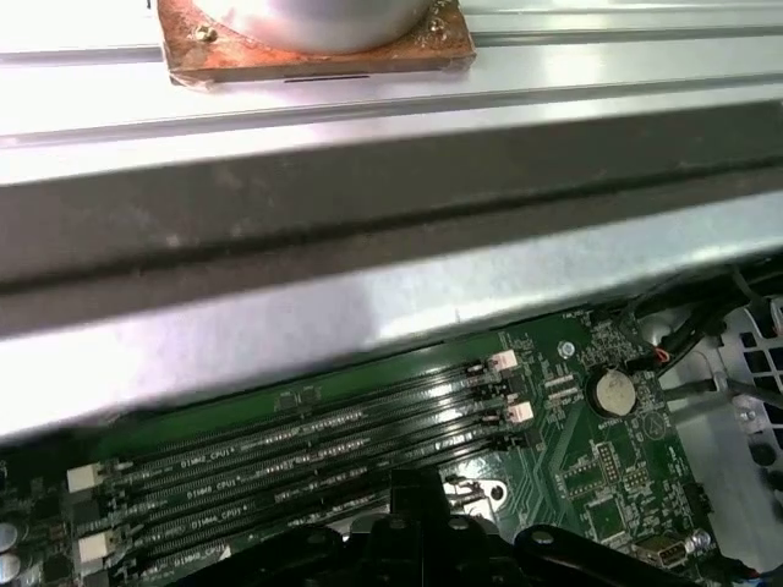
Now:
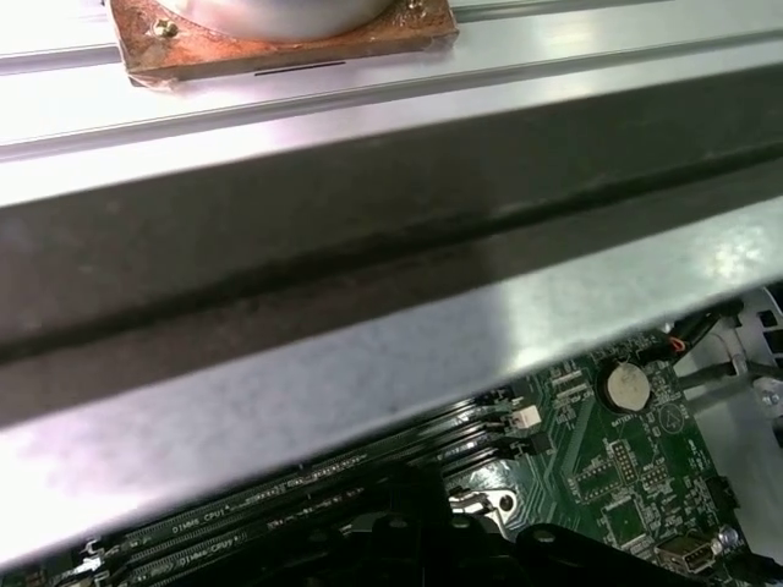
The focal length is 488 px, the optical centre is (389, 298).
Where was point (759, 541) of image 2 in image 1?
[730, 546]
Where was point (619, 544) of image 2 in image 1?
[600, 539]
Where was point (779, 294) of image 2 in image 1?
[760, 317]
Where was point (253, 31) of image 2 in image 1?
[287, 41]
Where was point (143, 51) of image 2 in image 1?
[184, 53]
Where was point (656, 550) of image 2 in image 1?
[633, 547]
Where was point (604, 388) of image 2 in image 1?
[593, 393]
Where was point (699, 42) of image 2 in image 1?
[697, 80]
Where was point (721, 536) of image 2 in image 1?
[694, 538]
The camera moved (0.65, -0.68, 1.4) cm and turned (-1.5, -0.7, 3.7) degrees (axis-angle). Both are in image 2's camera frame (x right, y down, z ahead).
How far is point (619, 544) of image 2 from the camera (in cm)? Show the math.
In image 1: (600, 539)
Lens distortion: small
With the camera's turn undone = (600, 539) rotated by (1.5, 0.7, -3.7) degrees = (619, 510)
Parallax in y = 510 - 544 = -34 px
Pixels from centre = 510 - 298 = 212 px
Depth = (focal length * move down - pixels from centre * move ahead) / parallax = (488 * (-0.68) - 212 * 1.4) / (-34) = (-331.84 - 296.8) / (-34) = -628.64 / (-34) = 18.5 cm
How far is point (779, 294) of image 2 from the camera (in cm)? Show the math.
In image 1: (760, 317)
Lens distortion: small
With the camera's turn undone = (760, 317) rotated by (1.5, 0.7, -3.7) degrees = (770, 280)
Parallax in y = 280 - 294 = -14 px
Pixels from centre = 280 - 298 = -18 px
Depth = (focal length * move down - pixels from centre * move ahead) / parallax = (488 * (-0.68) - (-18) * 1.4) / (-14) = (-331.84 - (-25.2)) / (-14) = -306.64 / (-14) = 21.9 cm
